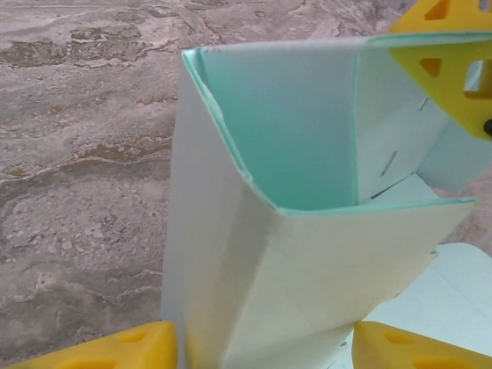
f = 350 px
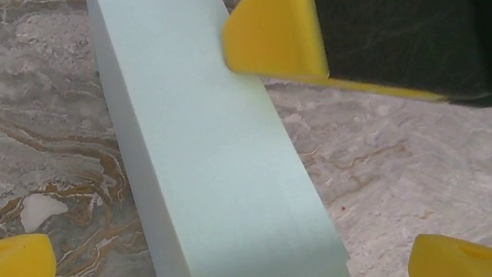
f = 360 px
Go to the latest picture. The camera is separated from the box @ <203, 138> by 0.105 metres.
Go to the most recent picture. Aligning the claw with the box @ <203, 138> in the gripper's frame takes 0.008 metres left and 0.022 metres up.
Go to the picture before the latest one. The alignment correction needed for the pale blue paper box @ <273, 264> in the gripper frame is 0.001 metres right and 0.041 metres up.
